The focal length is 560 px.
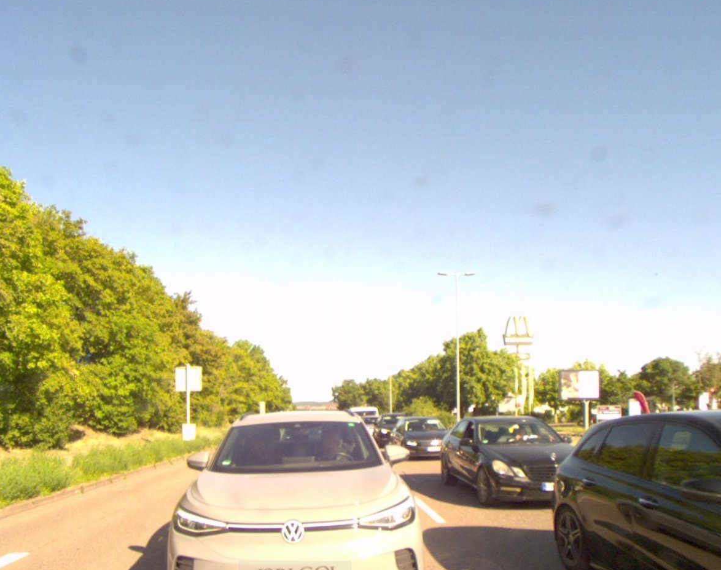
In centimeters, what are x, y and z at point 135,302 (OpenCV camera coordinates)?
(-1223, 91, 2982)

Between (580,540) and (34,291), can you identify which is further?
(34,291)

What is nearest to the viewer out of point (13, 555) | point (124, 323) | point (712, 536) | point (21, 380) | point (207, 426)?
point (712, 536)

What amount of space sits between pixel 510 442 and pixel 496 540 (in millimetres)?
4997

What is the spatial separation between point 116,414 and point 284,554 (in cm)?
2780

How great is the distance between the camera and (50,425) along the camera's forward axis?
739 inches

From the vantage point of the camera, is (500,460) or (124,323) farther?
(124,323)

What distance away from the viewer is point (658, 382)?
2733 inches

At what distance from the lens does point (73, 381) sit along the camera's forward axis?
66.6 feet

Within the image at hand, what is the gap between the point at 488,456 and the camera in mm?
9342

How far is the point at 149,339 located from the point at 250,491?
2677 centimetres

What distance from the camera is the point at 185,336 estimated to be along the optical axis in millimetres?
44660

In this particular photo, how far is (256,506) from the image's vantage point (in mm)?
3818

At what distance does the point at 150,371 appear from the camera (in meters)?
28.8

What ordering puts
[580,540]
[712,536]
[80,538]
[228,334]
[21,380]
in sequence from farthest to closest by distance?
[228,334], [21,380], [80,538], [580,540], [712,536]

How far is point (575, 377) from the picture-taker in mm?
54205

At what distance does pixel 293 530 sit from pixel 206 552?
71 centimetres

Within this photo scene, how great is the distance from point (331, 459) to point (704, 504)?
2811mm

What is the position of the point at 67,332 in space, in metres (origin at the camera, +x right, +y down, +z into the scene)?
(-10.60, 1.63, 19.49)

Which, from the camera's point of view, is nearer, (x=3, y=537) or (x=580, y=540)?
(x=580, y=540)

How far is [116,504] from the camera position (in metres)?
10.5

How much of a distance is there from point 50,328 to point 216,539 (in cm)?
1922

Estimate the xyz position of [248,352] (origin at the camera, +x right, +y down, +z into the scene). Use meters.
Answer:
(-15.97, 9.19, 77.22)
